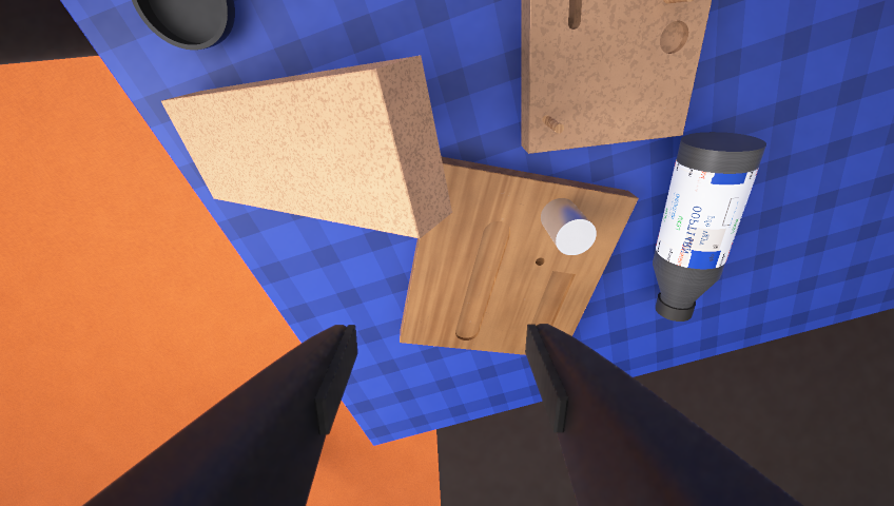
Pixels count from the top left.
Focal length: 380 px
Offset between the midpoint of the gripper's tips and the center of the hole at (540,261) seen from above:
137 millimetres
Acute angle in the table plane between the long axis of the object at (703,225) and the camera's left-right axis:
86°
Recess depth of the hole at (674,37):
5 millimetres
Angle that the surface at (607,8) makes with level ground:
0°
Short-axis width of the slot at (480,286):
22 millimetres
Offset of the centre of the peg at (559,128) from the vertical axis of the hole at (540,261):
117 millimetres
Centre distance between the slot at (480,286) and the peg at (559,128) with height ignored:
144 millimetres
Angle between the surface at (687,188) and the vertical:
22°
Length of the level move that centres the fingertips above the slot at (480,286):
130 millimetres
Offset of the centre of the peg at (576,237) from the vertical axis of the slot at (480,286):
88 millimetres
